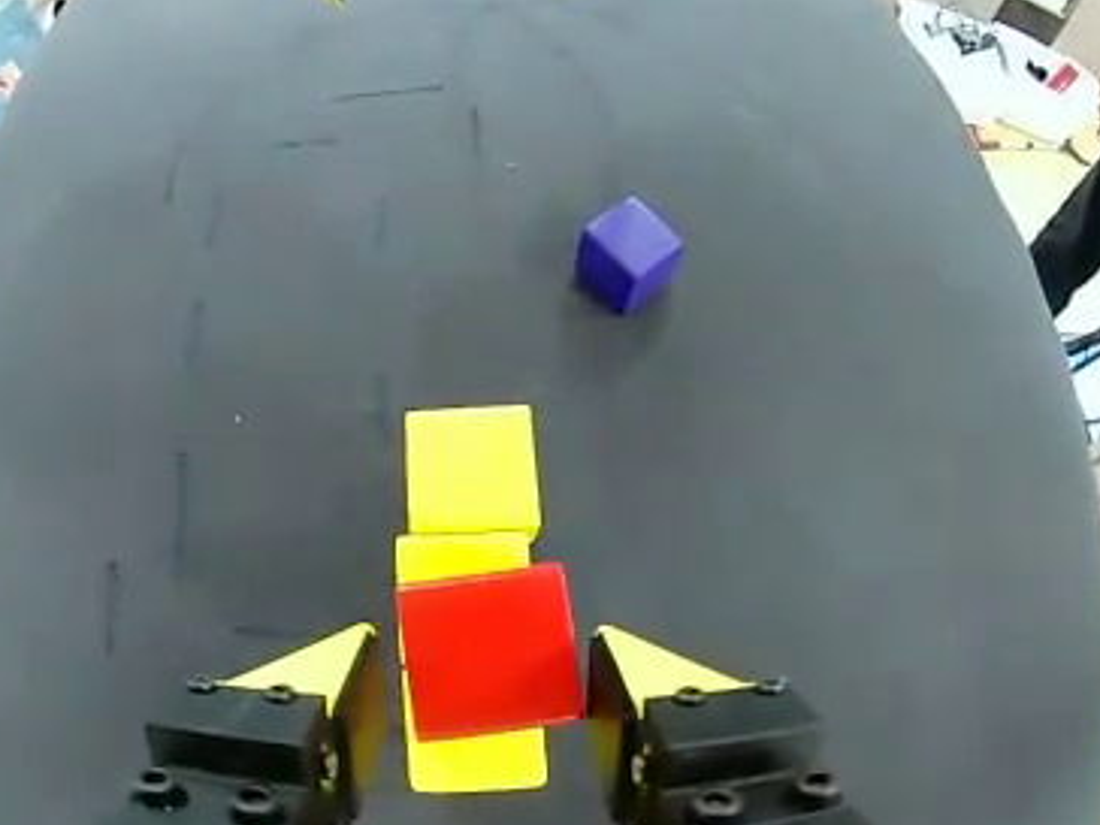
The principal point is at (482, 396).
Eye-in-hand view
> Where in 3D space is the yellow cubes, relative to the camera? Use the camera axes x right, y down, z forward and give the answer in cm.
(-0.2, 1.8, 14.8)
